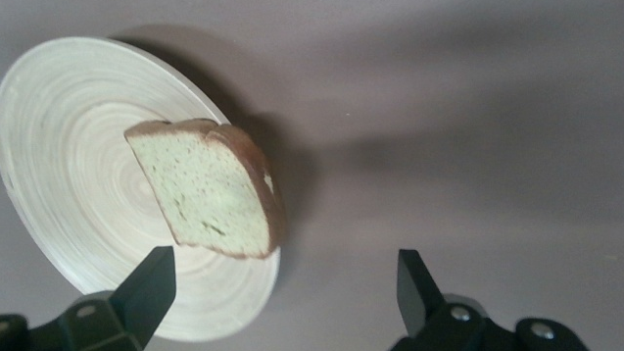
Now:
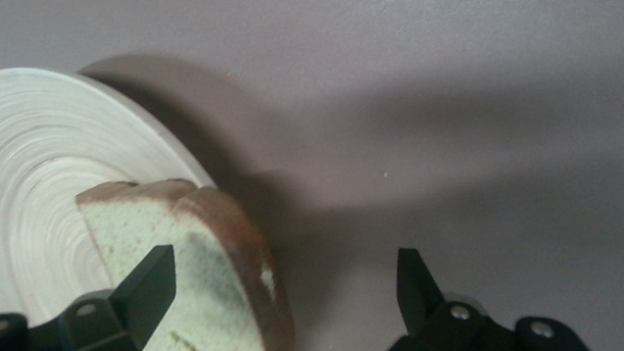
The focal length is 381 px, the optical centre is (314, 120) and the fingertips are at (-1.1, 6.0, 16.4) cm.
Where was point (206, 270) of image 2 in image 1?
[228, 176]
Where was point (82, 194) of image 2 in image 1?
[130, 130]
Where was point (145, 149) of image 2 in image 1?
[176, 97]
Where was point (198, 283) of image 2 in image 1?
[222, 186]
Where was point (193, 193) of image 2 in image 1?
[217, 128]
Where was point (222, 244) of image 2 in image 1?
[239, 159]
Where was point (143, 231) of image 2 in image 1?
[181, 154]
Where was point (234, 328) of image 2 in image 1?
[247, 212]
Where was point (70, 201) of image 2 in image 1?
[115, 135]
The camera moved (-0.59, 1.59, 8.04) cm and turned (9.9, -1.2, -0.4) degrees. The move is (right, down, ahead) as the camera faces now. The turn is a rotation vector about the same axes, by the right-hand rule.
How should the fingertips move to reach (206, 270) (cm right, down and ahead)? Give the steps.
Match in image 1: (228, 176)
Lens distortion: small
Corrected for the turn = (228, 176) rotated by (-9.9, 1.2, 0.4) degrees = (232, 245)
Shift in x = 232 - 206 = 26 px
Pixels from centre = 232 - 314 = -82 px
Depth = (focal length × move right - pixels from centre × move ahead) / shift = (381 × (-0.59) - (-82) × 8.04) / 26 = (-224.79 - (-659.28)) / 26 = 434.49 / 26 = 16.7 cm
Right of the camera = (x - centre x) × depth / focal length = (206 - 314) × 16.7 / 381 = -4.7 cm
Down from the camera = (y - centre y) × depth / focal length = (270 - 120) × 16.7 / 381 = 6.6 cm
From the fingertips = (right, down, depth) - fingertips = (-4.7, 6.6, 16.7) - (-1.1, 6.0, 16.4) = (-3.6, 0.6, 0.3) cm
Between the fingers? maybe
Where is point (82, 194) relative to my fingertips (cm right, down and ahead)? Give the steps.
Match in image 1: (130, 130)
Lens distortion: small
Corrected for the turn = (130, 130) rotated by (-9.9, 1.2, 0.4) degrees = (136, 195)
Shift in x = 136 - 82 = 54 px
Pixels from centre = 136 - 314 = -178 px
Depth = (focal length × move right - pixels from centre × move ahead) / shift = (381 × (-0.59) - (-178) × 8.04) / 54 = (-224.79 - (-1431.12)) / 54 = 1206.33 / 54 = 22.3 cm
Right of the camera ≈ -13.8 cm
Down from the camera ≈ 4.4 cm
From the fingertips = (right, down, depth) - fingertips = (-13.8, 4.4, 22.3) - (-1.1, 6.0, 16.4) = (-12.7, -1.6, 5.9) cm
Between the fingers? no
